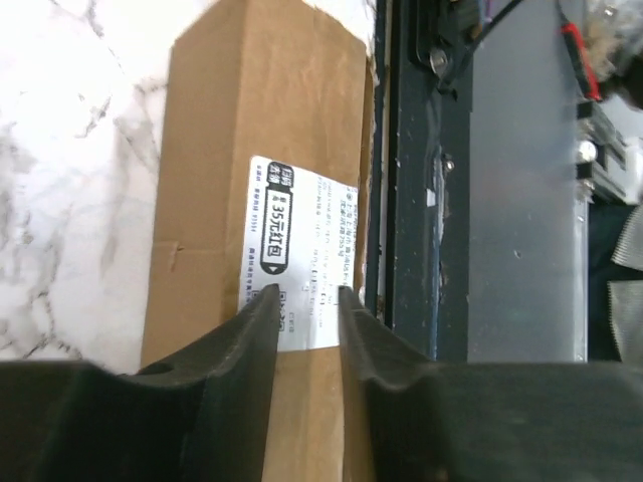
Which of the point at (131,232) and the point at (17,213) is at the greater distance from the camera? the point at (131,232)
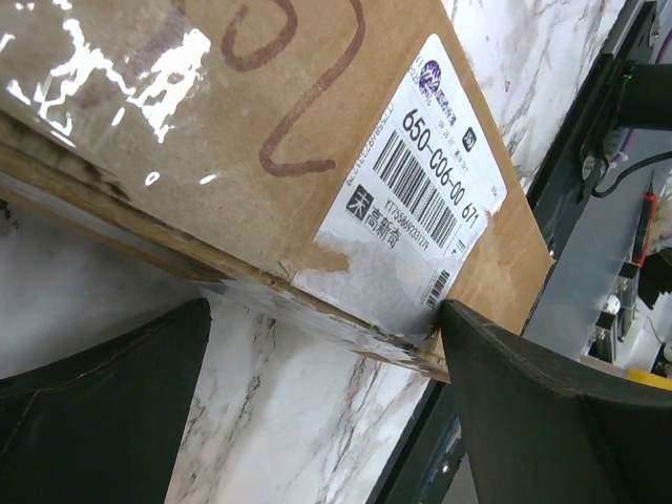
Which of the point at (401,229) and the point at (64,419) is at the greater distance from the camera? the point at (401,229)
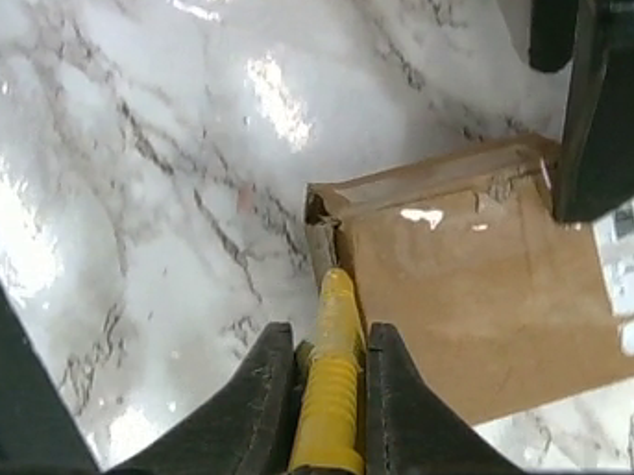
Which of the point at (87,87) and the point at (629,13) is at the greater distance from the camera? the point at (87,87)
